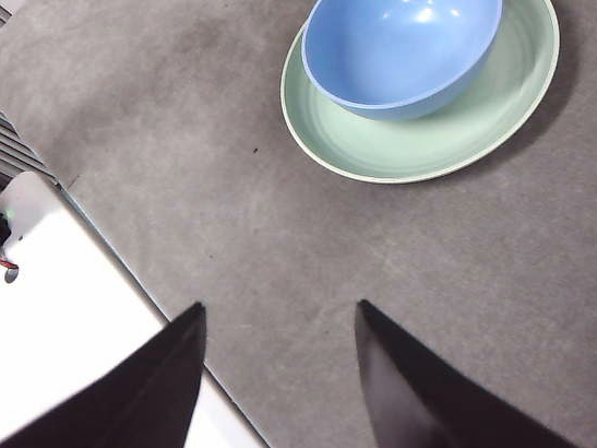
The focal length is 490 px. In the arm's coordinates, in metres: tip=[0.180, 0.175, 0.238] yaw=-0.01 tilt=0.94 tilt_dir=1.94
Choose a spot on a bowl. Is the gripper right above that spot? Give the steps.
Bowl: at (401, 31)
Where the gripper would land: (441, 400)
Error right in the picture ≈ 0.011 m (measured parallel to the ground, though from here the point appears left of the landing spot)
Error up in the picture ≈ 0.271 m
Picture right, in the arm's axes = (cos(yaw), sin(yaw)) = (cos(-0.01), sin(-0.01)) = (1.000, -0.010)
Picture up, in the arm's axes = (-sin(yaw), cos(yaw)) = (0.010, 1.000)
Move = error right × picture right + error up × picture up = 0.011 × (1.000, -0.010) + 0.271 × (0.010, 1.000) = (0.014, 0.271) m
New position = tip + move = (0.180, 0.175) + (0.014, 0.271) = (0.194, 0.446) m
Length of the move = √(0.014² + 0.271²) = 0.271 m
Lined up (within 0.02 m)? 0.271 ≥ 0.02, so no
